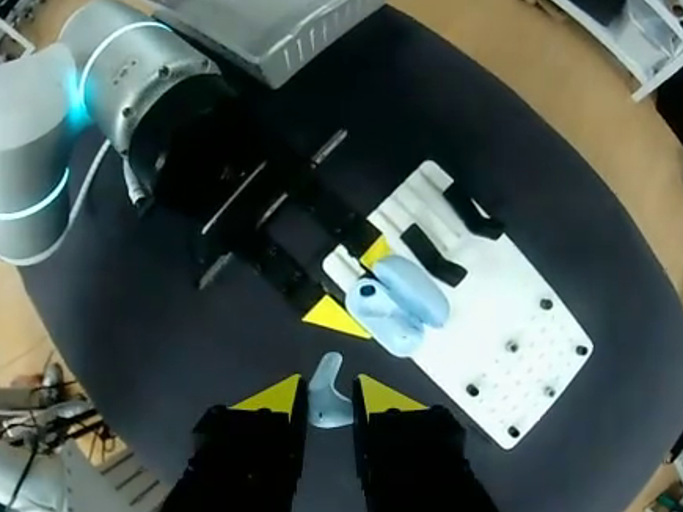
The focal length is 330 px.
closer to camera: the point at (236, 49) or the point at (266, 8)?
The point at (236, 49)
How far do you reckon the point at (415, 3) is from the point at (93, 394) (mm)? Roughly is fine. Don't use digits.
One thousand seven hundred eight millimetres
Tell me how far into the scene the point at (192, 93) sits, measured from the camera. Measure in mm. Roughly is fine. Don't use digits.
One hundred nineteen millimetres
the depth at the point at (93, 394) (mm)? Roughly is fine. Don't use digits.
Three hundred twenty-two millimetres
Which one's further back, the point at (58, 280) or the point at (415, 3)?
The point at (415, 3)
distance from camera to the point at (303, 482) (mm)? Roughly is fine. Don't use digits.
Three hundred three millimetres
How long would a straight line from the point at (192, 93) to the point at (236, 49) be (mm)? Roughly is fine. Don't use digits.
Two hundred twenty millimetres
